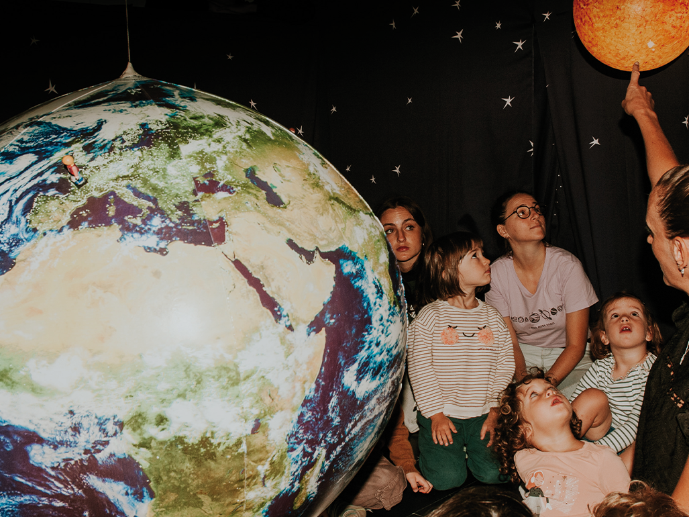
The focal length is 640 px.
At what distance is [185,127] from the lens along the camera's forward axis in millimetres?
1121

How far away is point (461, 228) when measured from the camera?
4.12 metres

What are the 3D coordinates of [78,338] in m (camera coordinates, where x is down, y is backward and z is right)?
(0.12, -0.95, -0.38)

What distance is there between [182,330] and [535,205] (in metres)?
2.83

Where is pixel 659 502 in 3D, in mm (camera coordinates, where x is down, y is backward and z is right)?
(521, -1285, 672)

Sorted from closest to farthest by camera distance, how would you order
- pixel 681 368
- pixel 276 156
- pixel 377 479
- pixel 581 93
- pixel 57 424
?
pixel 57 424 → pixel 276 156 → pixel 681 368 → pixel 377 479 → pixel 581 93

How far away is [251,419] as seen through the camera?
1.00 m

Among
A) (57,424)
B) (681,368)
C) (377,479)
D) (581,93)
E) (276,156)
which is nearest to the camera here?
(57,424)

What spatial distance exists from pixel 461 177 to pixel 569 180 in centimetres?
76

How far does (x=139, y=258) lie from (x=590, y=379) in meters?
2.56

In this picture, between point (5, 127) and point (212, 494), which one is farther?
point (5, 127)

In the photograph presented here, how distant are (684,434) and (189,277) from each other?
50.2 inches

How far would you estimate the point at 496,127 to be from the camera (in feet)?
12.9

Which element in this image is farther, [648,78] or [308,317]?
[648,78]

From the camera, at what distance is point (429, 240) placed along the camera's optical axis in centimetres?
369

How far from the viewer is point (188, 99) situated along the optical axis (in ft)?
4.01

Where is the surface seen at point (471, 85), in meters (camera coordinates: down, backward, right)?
(-1.09, -3.97, 0.80)

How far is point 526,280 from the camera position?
3519 mm

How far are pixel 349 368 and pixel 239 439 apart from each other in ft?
0.72

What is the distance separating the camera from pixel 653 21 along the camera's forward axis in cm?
216

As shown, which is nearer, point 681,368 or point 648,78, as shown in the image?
point 681,368

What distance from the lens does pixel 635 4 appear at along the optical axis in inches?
85.5

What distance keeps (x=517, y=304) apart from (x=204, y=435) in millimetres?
2819
